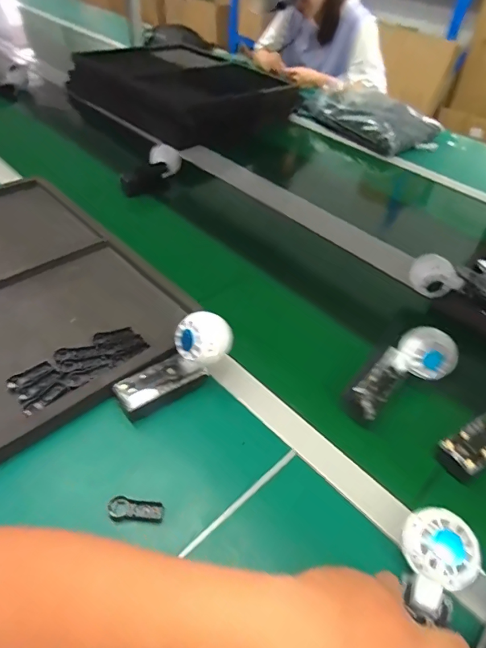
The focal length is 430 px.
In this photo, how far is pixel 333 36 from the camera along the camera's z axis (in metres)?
1.55

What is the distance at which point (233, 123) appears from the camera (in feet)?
4.17

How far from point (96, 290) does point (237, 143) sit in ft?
2.81

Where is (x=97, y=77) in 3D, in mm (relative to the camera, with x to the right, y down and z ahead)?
(-475, -806, 1398)

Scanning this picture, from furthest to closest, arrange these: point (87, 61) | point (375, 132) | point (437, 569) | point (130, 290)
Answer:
1. point (87, 61)
2. point (375, 132)
3. point (130, 290)
4. point (437, 569)

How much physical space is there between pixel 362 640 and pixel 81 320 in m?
0.50

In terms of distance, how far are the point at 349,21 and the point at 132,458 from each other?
65.57 inches

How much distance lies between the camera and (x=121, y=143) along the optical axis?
1196mm

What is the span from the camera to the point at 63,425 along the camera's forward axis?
0.49 metres

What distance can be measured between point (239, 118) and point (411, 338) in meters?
0.98

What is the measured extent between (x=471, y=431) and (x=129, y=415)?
40.2 cm

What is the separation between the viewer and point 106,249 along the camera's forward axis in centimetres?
72.8

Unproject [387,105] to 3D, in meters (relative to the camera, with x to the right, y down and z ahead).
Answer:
(0.457, -0.691, 1.354)

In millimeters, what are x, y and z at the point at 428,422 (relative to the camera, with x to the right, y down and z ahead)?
(256, 135, 589)

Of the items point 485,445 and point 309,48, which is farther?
point 309,48

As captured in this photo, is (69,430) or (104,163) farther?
(104,163)

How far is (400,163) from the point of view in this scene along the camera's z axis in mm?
1204

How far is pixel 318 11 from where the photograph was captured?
4.879 feet

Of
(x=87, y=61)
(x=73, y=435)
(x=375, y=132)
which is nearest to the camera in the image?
(x=73, y=435)

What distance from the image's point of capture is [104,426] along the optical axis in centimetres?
48.8

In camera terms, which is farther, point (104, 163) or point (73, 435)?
point (104, 163)

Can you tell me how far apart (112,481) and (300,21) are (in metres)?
1.76

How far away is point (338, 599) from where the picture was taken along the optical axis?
11.66 inches
